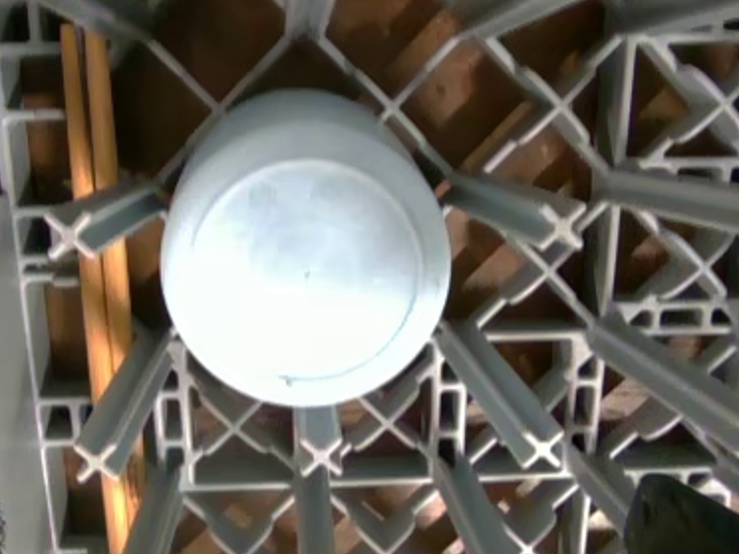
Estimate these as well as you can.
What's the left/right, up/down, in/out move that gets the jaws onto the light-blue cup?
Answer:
right by 0.0 centimeters, up by 2.3 centimeters and forward by 4.3 centimeters
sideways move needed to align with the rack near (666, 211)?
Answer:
right by 11.0 centimeters
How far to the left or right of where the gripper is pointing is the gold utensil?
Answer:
left by 6.4 centimeters
